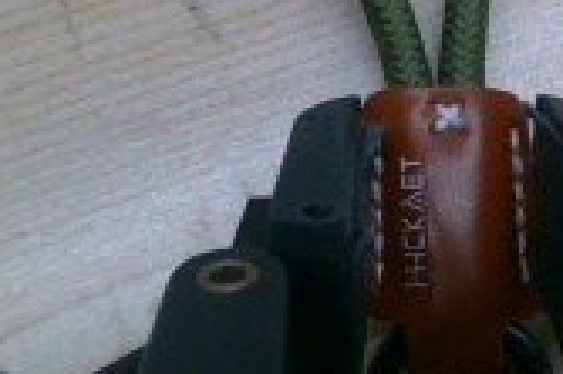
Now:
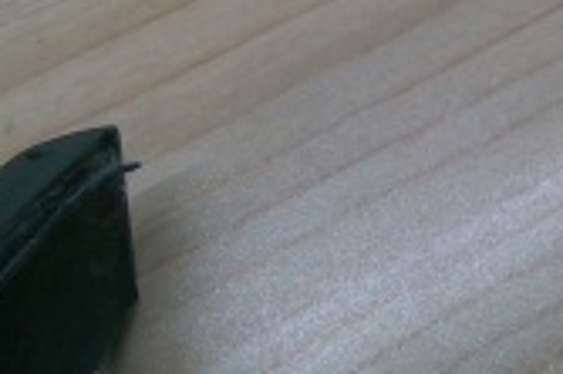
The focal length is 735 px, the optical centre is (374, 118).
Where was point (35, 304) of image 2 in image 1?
on the gripper
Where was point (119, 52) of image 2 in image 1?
hidden
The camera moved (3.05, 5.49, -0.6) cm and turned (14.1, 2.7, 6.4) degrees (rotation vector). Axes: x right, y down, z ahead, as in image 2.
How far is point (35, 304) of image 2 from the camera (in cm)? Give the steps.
Same point in image 1: it moves with the camera, so can't triangulate
Depth ≈ 6.8 cm
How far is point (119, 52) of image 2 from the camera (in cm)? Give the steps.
Same point in image 1: hidden, so can't triangulate
Depth ≈ 11.5 cm
